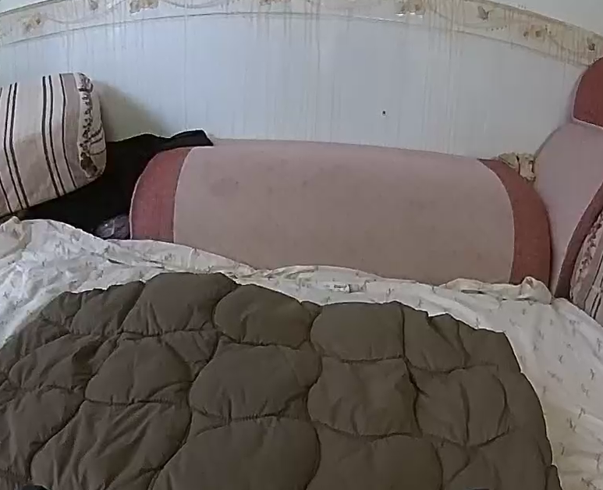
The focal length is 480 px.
How far back from the lens is pixel (431, 409)?
(a) 225 millimeters (b) 375 millimeters (c) 624 millimeters (d) 1039 millimeters
(b)
Find the depth of pixel (108, 429).
(a) 308 millimeters (b) 149 millimeters (c) 638 millimeters (d) 1322 millimeters
(a)
Which of pixel (62, 254) or pixel (257, 355) is the shorter distance from the camera?
(a) pixel (62, 254) (b) pixel (257, 355)
(b)
